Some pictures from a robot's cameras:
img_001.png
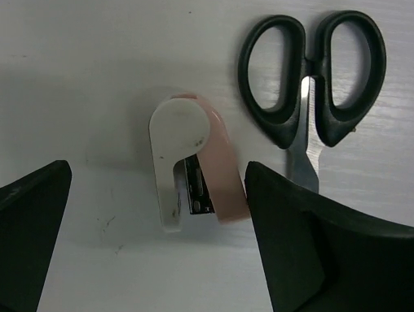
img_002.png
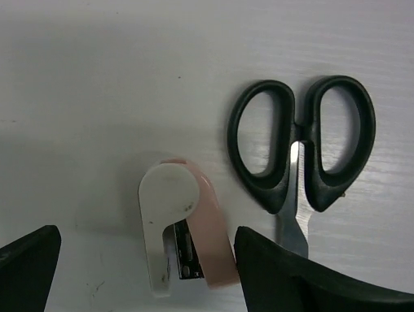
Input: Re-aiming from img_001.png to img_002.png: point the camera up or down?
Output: up
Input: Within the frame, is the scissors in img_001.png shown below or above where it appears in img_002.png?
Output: above
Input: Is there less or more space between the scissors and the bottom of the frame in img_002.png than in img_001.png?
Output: less
